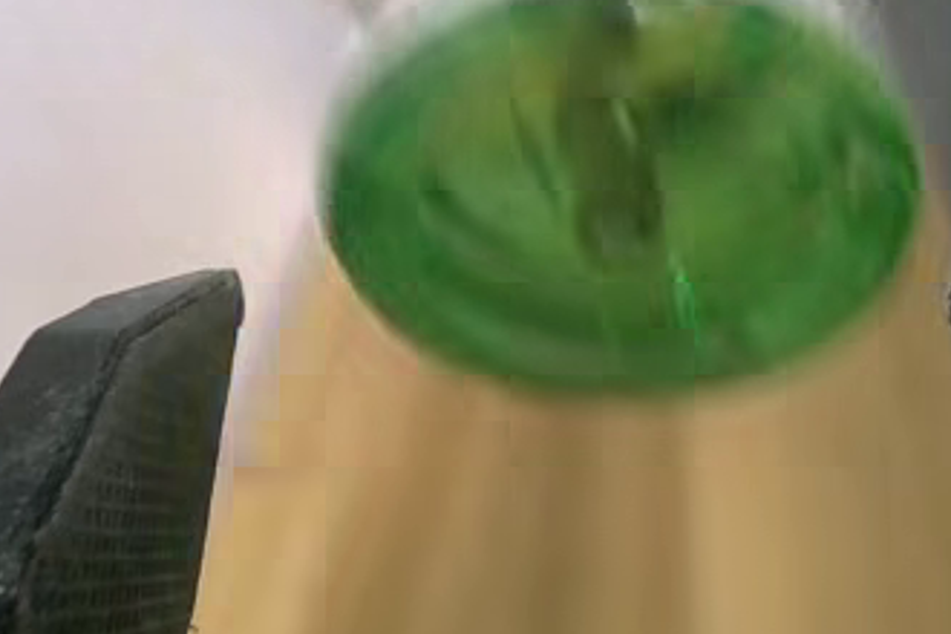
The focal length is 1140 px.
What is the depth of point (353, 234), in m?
0.100
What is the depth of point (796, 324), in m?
0.106
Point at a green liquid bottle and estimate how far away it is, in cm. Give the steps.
Position in the image: (621, 165)
Edge pixels: (328, 162), (870, 26)
Size in the image = √((870 − 328)² + (162 − 26)²) = 559 px
Real size ≈ 4.5 cm
Depth = focal length × real size ÷ size in the image = 1140 × 4.5 ÷ 559 = 9.2 cm
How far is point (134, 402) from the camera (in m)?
0.076
